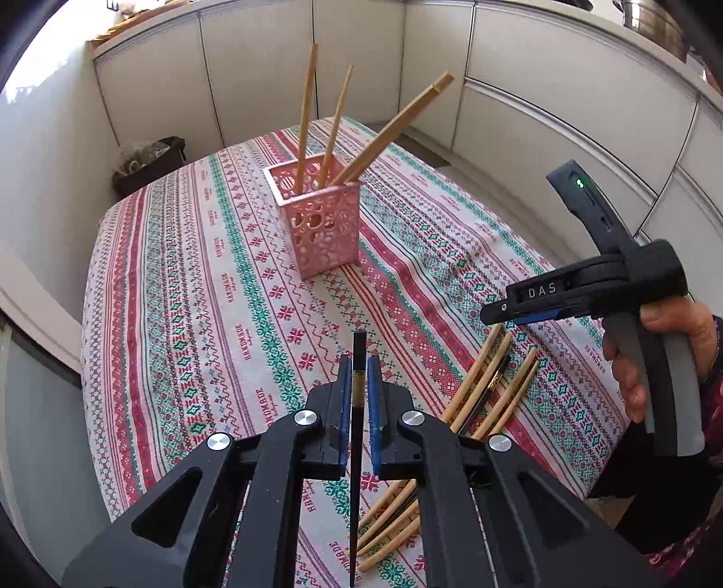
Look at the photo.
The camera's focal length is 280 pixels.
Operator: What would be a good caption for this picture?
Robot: Robot gripper picking up a black stick
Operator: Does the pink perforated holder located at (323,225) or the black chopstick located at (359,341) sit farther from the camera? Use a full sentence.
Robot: In terms of distance to the camera, between the pink perforated holder located at (323,225) and the black chopstick located at (359,341) the larger belongs to the pink perforated holder.
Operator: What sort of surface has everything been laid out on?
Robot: A table with a patterned cloth
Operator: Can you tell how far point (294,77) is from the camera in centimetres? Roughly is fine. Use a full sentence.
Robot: Point (294,77) sits 79 cm from the camera.
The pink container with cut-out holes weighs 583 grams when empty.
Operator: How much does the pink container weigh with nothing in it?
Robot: The pink container weighs 583 grams when empty.
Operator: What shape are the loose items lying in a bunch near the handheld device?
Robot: Long, thin and straight
